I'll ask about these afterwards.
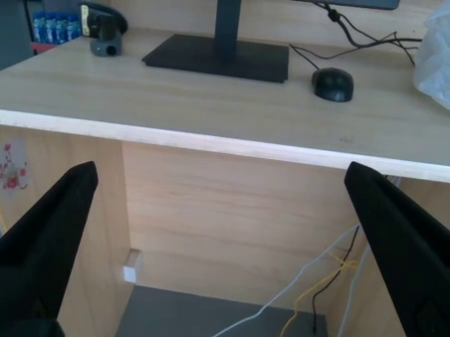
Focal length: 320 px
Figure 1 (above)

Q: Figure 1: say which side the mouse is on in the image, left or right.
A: Right.
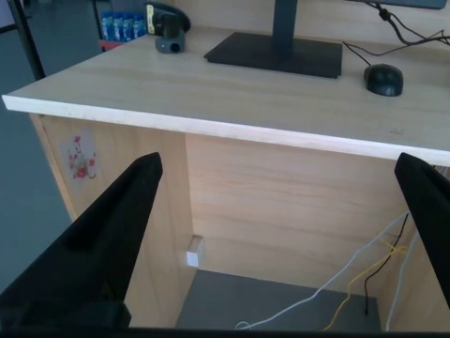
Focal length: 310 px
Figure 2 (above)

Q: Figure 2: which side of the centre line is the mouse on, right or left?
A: Right.
